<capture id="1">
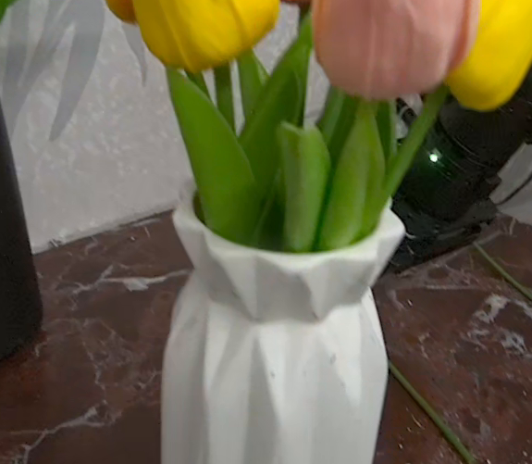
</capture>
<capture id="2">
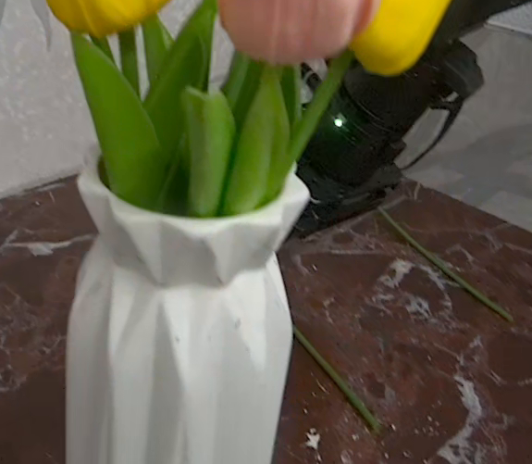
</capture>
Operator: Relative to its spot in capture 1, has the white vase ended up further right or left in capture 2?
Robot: left
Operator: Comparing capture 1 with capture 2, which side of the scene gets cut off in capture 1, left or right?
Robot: right
